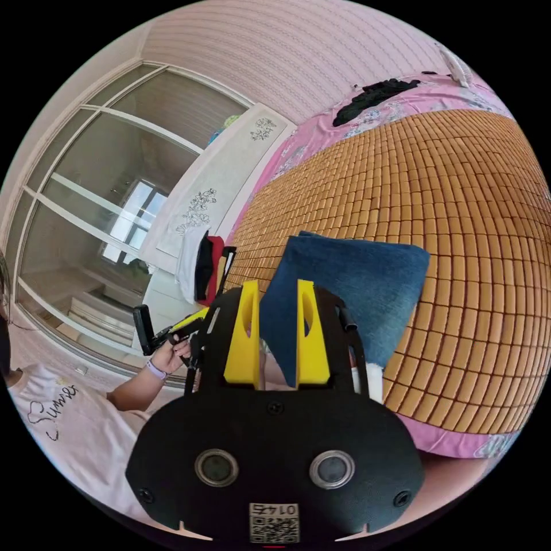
- depth at pixel [248, 169]: 118.0 cm
- additional distance pixel [307, 178] beyond pixel [403, 281]: 41.1 cm
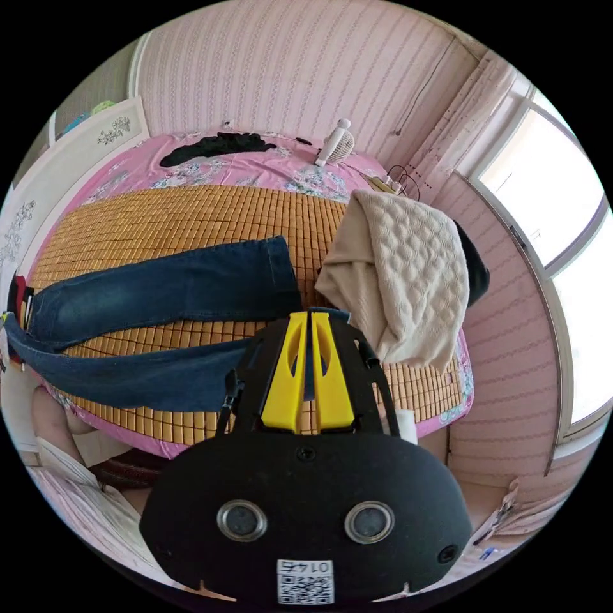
- depth at pixel [196, 421]: 28.1 cm
- additional distance pixel [272, 400] beyond pixel [287, 454]: 2.2 cm
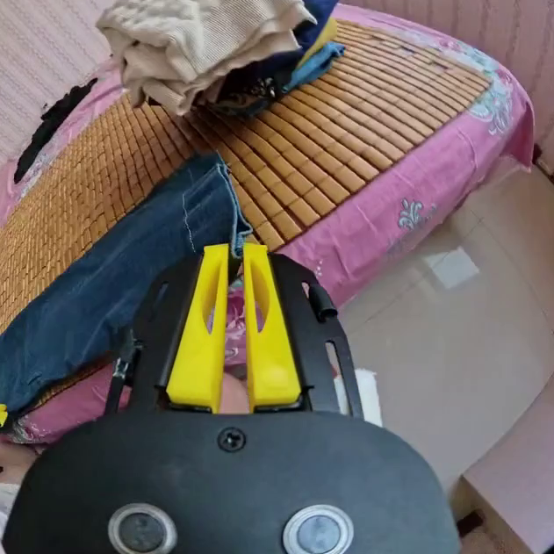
- depth at pixel [275, 118]: 35.1 cm
